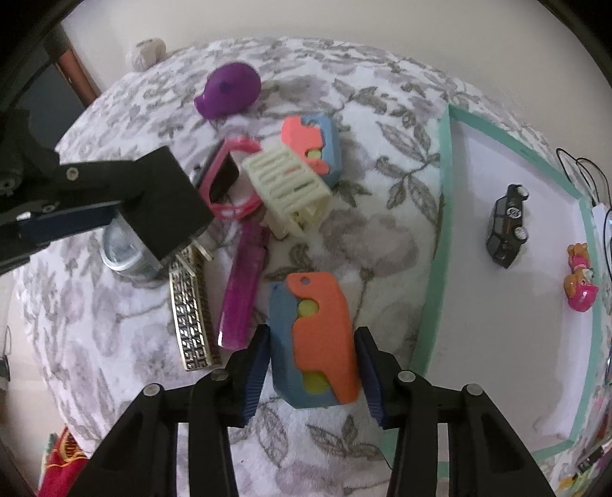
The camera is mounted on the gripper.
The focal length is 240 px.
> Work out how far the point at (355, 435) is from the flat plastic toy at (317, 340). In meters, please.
distance from the point at (355, 435) to the flat plastic toy at (317, 340) is roughly 0.074 m
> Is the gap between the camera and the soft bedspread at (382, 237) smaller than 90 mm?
No
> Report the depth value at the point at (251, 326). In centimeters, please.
From the viewpoint of this photo, the point at (251, 326) is 13.7 cm away.
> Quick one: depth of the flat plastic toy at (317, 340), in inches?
Measured from the camera, the flat plastic toy at (317, 340) is 4.1 in away.
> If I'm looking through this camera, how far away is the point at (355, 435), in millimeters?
The distance from the camera to the point at (355, 435) is 115 mm.
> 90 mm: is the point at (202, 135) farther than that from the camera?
Yes
